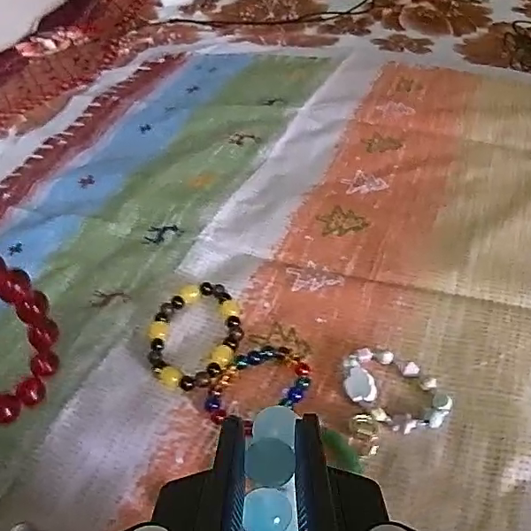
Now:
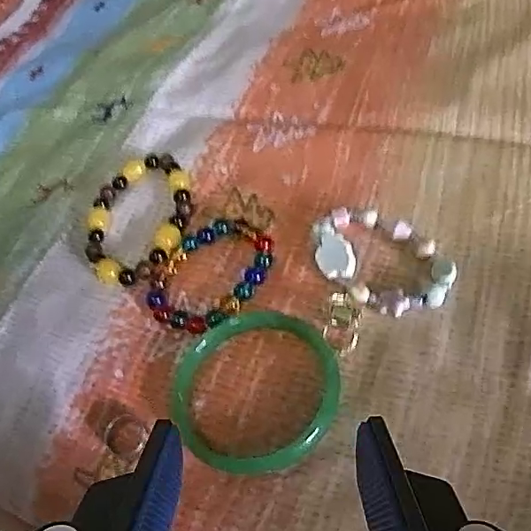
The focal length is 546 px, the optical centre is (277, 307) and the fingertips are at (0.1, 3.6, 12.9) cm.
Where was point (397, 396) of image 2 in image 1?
[403, 494]
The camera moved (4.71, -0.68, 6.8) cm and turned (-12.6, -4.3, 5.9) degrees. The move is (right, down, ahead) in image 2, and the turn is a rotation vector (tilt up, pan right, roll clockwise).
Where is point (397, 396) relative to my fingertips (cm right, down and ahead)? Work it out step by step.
Same point in image 1: (403, 494)
Lens distortion: too large to triangulate
Estimated depth ≈ 21.3 cm
Right of the camera ≈ 4.8 cm
Down from the camera ≈ 3.6 cm
From the fingertips = (right, down, depth) − fingertips = (4.8, 3.6, 21.3) − (0.1, 3.6, 12.9) = (4.7, 0.0, 8.4) cm
Would closing now pinch that exact spot? no
